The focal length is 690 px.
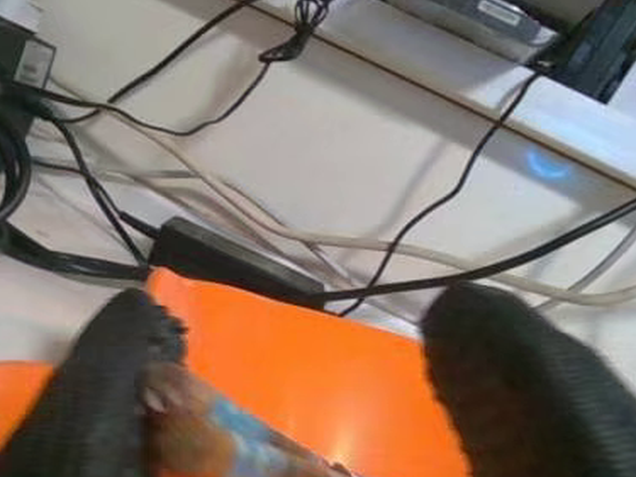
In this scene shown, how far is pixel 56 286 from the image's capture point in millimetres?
366

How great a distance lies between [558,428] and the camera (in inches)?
2.74

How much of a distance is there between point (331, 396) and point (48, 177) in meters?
0.350

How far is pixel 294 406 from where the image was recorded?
28.5 cm

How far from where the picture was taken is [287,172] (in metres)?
0.545

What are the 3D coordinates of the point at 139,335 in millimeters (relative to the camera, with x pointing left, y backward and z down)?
(23, -86, 12)

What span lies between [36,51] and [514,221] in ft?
1.243

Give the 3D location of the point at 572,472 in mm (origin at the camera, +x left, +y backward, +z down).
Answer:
(-24, -67, 22)

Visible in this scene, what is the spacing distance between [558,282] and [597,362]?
490 millimetres

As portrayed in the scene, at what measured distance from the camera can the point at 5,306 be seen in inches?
12.30

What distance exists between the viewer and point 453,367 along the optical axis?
3.69 inches

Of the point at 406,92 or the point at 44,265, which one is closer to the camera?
the point at 44,265

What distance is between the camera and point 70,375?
0.245 ft

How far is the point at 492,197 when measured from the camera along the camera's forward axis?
53.1 cm

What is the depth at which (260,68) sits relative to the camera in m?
0.547

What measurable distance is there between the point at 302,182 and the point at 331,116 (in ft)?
0.183

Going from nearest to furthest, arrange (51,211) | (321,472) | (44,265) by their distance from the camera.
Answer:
(321,472), (44,265), (51,211)

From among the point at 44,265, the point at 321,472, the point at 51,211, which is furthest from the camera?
the point at 51,211

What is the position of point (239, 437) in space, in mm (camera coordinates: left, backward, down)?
(10, -84, 25)

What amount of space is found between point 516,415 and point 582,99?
1.536 ft

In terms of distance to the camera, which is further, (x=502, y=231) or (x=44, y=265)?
(x=502, y=231)

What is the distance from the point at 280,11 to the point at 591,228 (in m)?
0.267
